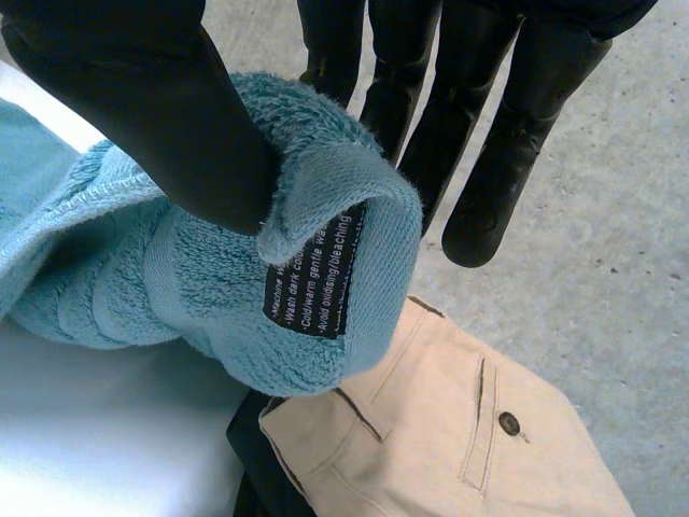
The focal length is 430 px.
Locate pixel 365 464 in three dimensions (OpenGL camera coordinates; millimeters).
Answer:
(13, -112, -226)

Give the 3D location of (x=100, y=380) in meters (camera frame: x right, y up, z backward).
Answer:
(-0.163, -0.085, -0.285)

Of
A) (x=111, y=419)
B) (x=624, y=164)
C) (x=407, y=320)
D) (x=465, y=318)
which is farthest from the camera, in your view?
(x=465, y=318)

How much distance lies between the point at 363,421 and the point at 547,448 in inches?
5.26

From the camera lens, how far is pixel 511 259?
0.617 meters

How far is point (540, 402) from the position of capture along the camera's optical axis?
0.319 meters

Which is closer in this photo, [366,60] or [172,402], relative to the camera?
[172,402]

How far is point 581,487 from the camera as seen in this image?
0.265m

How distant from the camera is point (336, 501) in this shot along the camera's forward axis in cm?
21.8

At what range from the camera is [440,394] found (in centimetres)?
27.5

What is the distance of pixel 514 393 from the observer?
310mm

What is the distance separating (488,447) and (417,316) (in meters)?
0.101

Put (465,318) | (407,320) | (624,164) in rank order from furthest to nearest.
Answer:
(465,318)
(624,164)
(407,320)

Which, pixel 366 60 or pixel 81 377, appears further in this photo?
pixel 366 60

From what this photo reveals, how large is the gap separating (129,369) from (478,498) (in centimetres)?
24.4

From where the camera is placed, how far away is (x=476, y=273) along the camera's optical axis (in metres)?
0.635

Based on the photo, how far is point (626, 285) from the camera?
0.583 m

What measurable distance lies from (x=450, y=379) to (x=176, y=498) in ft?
0.607

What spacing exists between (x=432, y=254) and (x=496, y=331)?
154 mm

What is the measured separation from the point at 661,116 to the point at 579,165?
105 mm

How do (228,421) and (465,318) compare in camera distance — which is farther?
(465,318)

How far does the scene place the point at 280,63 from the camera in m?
0.640

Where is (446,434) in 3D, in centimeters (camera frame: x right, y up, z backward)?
(6.3, -10.7, -25.2)
